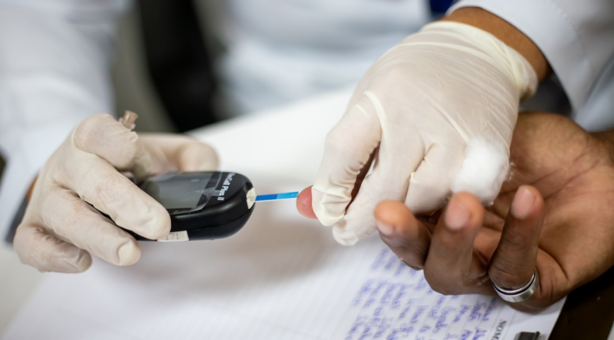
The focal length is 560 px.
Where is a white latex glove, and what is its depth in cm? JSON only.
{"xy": [424, 128], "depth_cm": 27.7}
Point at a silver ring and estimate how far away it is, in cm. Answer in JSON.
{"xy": [520, 291], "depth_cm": 27.1}
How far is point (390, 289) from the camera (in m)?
0.31
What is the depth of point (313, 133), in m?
0.44
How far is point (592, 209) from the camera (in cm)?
30.2
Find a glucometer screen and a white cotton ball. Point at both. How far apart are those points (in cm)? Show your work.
Glucometer screen: pixel (181, 190), depth ≈ 31.9 cm
White cotton ball: pixel (482, 170), depth ≈ 27.2 cm
Offset across the image ≈ 15.8 cm
Depth offset = 31.9 - 27.2 = 4.7 cm
Straight-line distance = sqrt(offset across the image^2 + depth offset^2) = sqrt(15.8^2 + 4.7^2) = 16.5 cm
